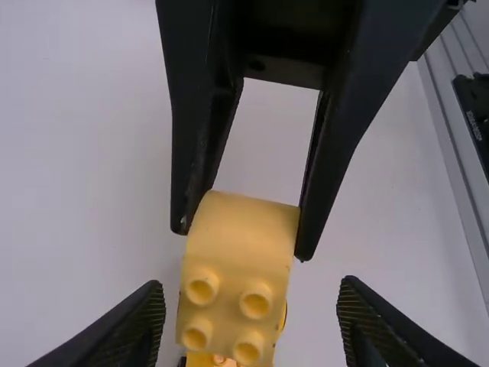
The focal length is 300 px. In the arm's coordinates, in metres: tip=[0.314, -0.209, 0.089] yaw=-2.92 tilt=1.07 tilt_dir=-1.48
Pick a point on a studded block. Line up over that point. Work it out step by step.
Studded block: pixel (237, 264)
Going straight down, the gripper lands at: (252, 294)
Offset right in the picture ≈ -0.008 m
Offset up in the picture ≈ 0.004 m
Picture right, in the arm's axes = (cos(yaw), sin(yaw)) = (cos(-2.92), sin(-2.92)) = (-0.976, -0.220)
Picture up, in the arm's axes = (-sin(yaw), cos(yaw)) = (0.220, -0.976)
Move = offset right × picture right + offset up × picture up = -0.008 × (-0.976, -0.220) + 0.004 × (0.220, -0.976) = (0.009, -0.002) m
New position = tip + move = (0.314, -0.209) + (0.009, -0.002) = (0.323, -0.211) m
Distance to move = √(0.009² + (-0.002)²) = 0.009 m
Lined up before the move (within 0.02 m)? 0.009 < 0.02, so yes
